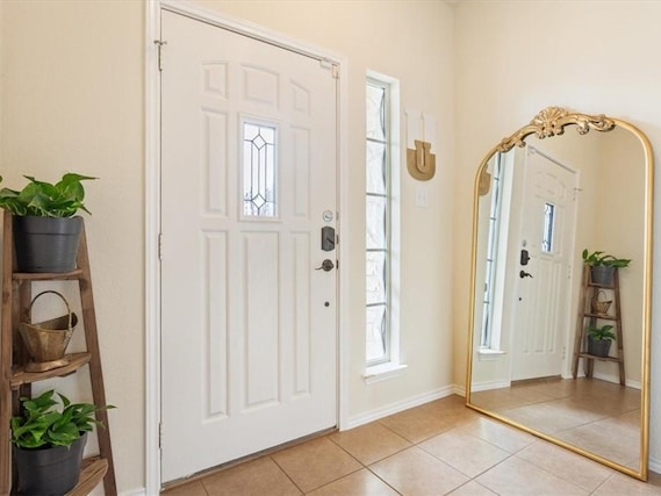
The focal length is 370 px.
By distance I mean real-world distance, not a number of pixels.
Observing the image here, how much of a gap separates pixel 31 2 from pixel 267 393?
78.6 inches

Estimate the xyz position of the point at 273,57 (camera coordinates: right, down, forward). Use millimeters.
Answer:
(-304, -1016, 1971)

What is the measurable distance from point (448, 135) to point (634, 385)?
74.8 inches

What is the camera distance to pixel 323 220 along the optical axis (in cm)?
215

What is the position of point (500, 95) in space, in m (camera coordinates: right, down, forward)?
(1.16, -1.04, 2.56)

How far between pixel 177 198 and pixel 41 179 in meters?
0.51

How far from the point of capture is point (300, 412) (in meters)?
2.10

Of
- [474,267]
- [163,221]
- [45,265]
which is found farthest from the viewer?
[474,267]

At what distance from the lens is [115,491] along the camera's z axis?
150 centimetres

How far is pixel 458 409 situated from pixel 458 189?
1582 millimetres

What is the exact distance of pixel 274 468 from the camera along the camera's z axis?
1.86 m

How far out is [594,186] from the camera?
207 centimetres

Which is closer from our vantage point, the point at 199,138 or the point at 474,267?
the point at 199,138

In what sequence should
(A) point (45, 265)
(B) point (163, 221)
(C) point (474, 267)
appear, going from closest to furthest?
(A) point (45, 265) < (B) point (163, 221) < (C) point (474, 267)

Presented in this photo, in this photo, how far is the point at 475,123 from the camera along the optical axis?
8.88 ft

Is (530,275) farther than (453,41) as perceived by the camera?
No

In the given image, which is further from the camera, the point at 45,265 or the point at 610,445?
the point at 610,445

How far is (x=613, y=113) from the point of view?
2.03m

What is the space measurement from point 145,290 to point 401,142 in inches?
71.2

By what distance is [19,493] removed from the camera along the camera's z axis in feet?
4.02

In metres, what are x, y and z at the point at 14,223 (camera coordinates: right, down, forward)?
(-1.06, -0.08, 1.22)

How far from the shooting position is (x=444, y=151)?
278cm

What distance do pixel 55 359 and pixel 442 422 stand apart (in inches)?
84.2
